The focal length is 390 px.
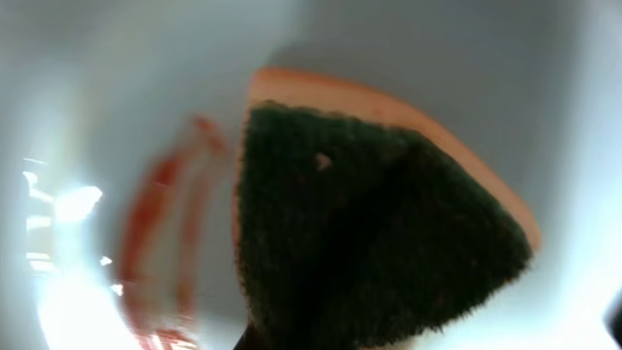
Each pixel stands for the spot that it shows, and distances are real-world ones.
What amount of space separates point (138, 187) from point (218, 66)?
0.109ft

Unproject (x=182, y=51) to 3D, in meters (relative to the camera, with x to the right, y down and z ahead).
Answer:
(-0.028, -0.027, 0.083)

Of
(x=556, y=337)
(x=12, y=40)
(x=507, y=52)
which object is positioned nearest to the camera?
(x=12, y=40)

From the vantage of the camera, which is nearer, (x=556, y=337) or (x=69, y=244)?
(x=69, y=244)

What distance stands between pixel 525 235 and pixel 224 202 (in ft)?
0.271

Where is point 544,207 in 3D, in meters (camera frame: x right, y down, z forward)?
(0.064, 0.009, 0.109)

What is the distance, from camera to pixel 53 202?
0.282 ft

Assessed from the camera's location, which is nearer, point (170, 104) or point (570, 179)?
point (170, 104)

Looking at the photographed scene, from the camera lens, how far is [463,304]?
4.37 inches

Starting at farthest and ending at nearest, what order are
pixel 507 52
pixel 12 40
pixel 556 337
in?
pixel 556 337
pixel 507 52
pixel 12 40

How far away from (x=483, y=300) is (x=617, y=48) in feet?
0.242

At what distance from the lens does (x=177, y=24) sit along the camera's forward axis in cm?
8.2

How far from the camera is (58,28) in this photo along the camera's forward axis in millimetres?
78

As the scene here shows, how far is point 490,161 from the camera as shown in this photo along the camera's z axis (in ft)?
0.340

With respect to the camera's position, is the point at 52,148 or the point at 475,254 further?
the point at 475,254

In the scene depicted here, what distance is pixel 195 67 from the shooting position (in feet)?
0.279

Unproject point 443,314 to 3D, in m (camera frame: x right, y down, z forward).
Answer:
(0.037, 0.039, 0.110)

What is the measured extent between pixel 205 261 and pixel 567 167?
0.099 m

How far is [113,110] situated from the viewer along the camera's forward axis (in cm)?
8.4

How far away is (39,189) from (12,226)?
0.011m

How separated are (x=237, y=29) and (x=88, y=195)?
0.166 ft

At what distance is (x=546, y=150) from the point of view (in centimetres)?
10.6

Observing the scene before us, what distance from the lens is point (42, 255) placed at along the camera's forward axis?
88 millimetres
